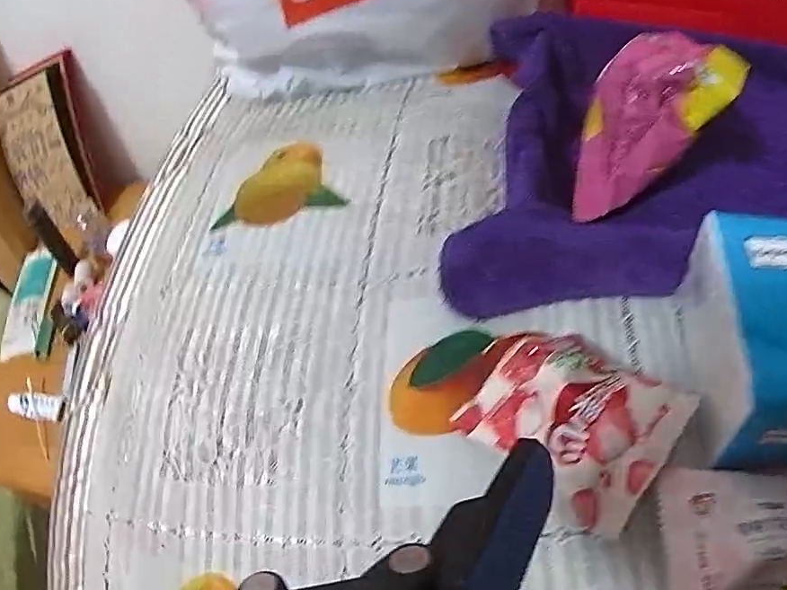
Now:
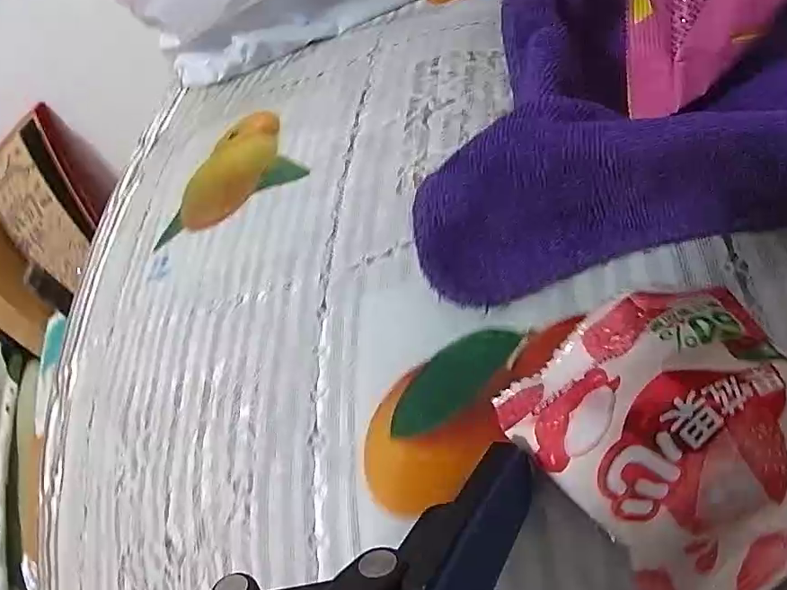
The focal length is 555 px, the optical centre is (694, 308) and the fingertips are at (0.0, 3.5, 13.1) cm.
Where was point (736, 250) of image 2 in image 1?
[628, 306]
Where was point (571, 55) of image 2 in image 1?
[543, 165]
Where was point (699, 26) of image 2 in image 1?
[628, 161]
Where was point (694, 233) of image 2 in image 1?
[606, 293]
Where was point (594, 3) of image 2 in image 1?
[562, 123]
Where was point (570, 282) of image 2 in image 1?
[529, 311]
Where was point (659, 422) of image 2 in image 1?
[570, 410]
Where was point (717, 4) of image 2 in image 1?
[642, 148]
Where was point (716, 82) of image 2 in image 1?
[635, 196]
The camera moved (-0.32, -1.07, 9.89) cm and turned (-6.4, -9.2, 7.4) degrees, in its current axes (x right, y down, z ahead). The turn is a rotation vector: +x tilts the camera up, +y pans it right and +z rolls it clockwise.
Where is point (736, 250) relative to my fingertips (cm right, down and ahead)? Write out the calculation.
In image 1: (628, 306)
Lens distortion: small
Without the rotation = (628, 306) rotated by (6.4, 9.2, -7.4) degrees = (713, 247)
Parallax in x = 713 - 736 = -23 px
Pixels from centre = 713 - 694 = 19 px
Depth = (focal length * move right - pixels from centre * move ahead) / parallax = (555 * (-0.32) - 19 * 9.89) / (-23) = (-177.6 - 187.91) / (-23) = -365.51 / (-23) = 15.9 cm
Right of the camera = (x - centre x) * depth / focal length = (736 - 694) * 15.9 / 555 = 1.2 cm
Down from the camera = (y - centre y) * depth / focal length = (250 - 308) * 15.9 / 555 = -1.7 cm
Offset = (right, down, depth) - fingertips = (1.2, -1.7, 15.9) - (0.0, 3.5, 13.1) = (1.2, -5.2, 2.8) cm
Between the fingers? no
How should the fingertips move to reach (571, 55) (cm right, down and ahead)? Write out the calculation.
In image 1: (543, 165)
Lens distortion: too large to triangulate
Depth by eye: about 15.0 cm
Right of the camera: about -3.7 cm
Down from the camera: about -7.6 cm
Offset = (right, down, depth) - fingertips = (-3.7, -7.6, 15.0) - (0.0, 3.5, 13.1) = (-3.7, -11.1, 1.9) cm
Between the fingers? no
